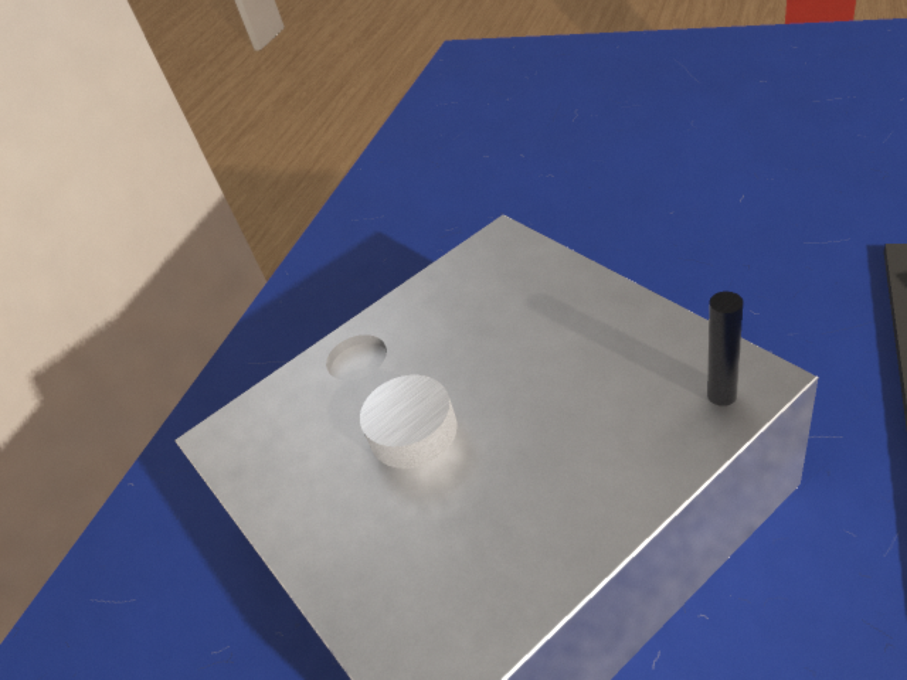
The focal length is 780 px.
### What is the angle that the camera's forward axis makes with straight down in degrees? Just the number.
47

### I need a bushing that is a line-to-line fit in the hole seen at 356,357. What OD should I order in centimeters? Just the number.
2.5

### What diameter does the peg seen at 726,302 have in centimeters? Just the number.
0.9

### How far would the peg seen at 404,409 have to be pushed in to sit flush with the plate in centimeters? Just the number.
1.2

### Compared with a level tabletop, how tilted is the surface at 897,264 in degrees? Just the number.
0

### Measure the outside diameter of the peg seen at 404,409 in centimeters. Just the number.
3.1

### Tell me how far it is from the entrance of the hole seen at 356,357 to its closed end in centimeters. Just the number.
0.5

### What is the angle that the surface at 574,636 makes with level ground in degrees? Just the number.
90

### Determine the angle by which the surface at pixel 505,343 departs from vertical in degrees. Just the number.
90

